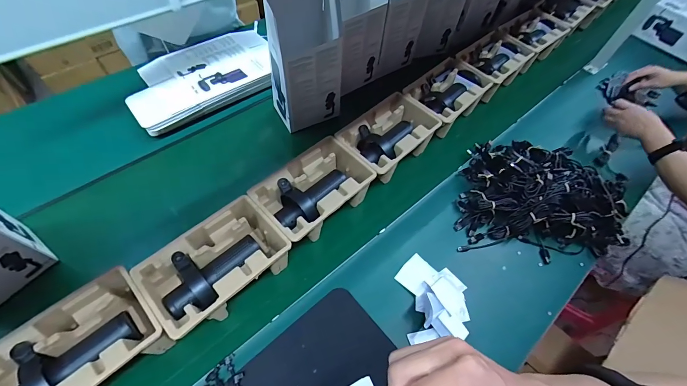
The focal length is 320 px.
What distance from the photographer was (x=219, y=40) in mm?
965

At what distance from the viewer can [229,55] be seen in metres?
0.920

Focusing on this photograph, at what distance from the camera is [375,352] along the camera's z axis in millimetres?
572

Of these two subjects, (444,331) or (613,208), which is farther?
(613,208)

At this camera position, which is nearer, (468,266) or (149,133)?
(468,266)

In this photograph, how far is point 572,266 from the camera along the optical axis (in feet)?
2.203

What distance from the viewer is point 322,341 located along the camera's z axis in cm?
57.3

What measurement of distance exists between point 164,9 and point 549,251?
0.784 m

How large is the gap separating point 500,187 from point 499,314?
26.6 cm

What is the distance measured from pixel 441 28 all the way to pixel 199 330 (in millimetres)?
1024

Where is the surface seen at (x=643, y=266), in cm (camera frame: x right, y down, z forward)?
(85.2, 21.0, 90.3)

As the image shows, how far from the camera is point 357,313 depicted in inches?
23.82

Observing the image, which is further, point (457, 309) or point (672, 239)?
point (672, 239)

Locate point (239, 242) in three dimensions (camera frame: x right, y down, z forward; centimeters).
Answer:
(-19.4, 9.2, 59.5)

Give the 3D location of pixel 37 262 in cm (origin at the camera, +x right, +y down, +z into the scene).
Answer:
(-55.2, 12.5, 57.4)

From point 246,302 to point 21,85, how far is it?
6.081 feet

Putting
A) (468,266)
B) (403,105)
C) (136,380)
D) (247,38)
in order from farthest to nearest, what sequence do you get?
(247,38), (403,105), (468,266), (136,380)

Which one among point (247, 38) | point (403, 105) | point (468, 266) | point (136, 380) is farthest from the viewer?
point (247, 38)

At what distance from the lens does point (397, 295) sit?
0.624 m

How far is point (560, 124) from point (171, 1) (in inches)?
42.99

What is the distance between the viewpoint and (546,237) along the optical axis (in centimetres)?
69.8

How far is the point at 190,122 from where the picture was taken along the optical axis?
815 mm

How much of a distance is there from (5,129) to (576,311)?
176.8 cm
